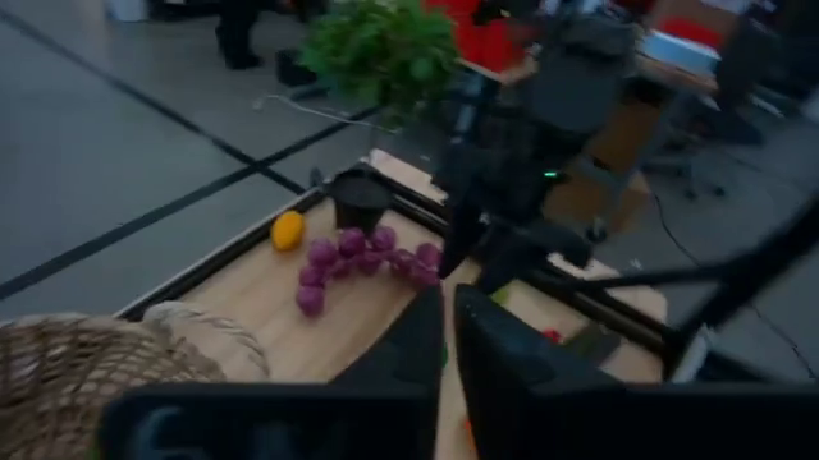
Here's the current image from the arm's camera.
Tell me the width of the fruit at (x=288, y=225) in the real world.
5.8 centimeters

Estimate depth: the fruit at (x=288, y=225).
73.8 centimeters

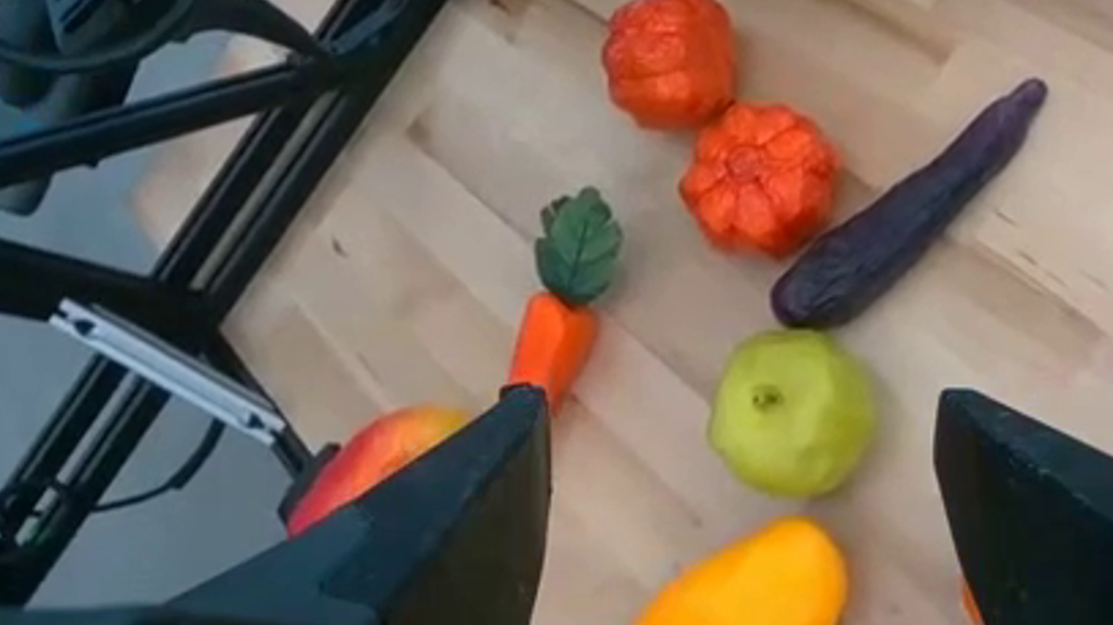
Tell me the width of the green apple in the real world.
7.0 centimeters

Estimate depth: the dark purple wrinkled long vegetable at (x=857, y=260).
41.5 centimeters

